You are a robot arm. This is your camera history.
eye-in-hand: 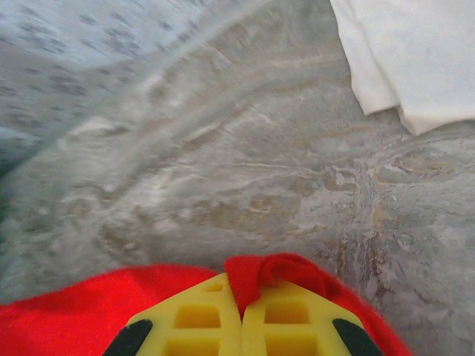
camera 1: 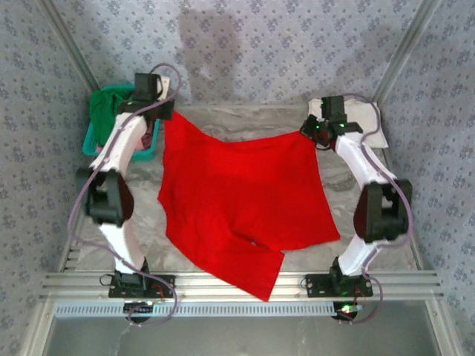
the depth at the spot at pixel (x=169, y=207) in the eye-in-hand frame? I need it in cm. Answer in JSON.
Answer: {"value_cm": 33.4}
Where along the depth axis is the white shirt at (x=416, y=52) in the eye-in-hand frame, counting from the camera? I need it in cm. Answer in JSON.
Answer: {"value_cm": 21.7}
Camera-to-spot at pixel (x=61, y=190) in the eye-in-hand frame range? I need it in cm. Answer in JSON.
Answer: {"value_cm": 44.2}
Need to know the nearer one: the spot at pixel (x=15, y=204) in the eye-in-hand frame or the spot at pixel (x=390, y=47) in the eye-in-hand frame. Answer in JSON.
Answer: {"value": "spot at pixel (x=390, y=47) in the eye-in-hand frame"}
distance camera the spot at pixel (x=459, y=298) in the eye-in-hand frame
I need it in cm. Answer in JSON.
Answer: {"value_cm": 19.8}
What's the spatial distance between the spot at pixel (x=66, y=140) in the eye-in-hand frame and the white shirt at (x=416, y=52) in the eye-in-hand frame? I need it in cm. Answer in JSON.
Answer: {"value_cm": 47.2}
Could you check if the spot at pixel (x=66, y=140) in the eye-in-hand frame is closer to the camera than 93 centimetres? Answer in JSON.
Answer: {"value": true}
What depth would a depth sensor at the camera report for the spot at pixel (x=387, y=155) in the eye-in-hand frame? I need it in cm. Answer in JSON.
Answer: {"value_cm": 23.3}
